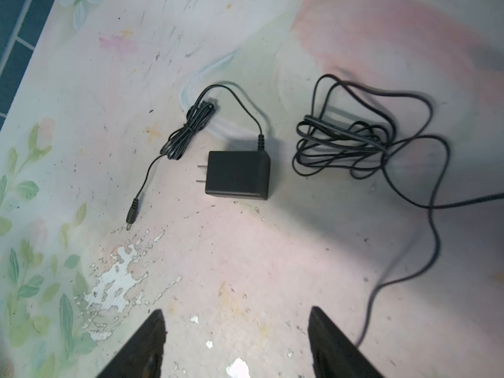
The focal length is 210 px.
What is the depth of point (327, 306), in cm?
16.2
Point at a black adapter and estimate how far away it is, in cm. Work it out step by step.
Location: (238, 175)
Edges: (236, 197), (239, 151)
Apparent size = sqrt((239 - 236)^2 + (197 - 151)^2) = 46 px
True size ≈ 3.5 cm
Depth = focal length * true size / apparent size = 210 * 3.5 / 46 = 16.0 cm
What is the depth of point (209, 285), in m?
0.195
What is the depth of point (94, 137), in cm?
26.9
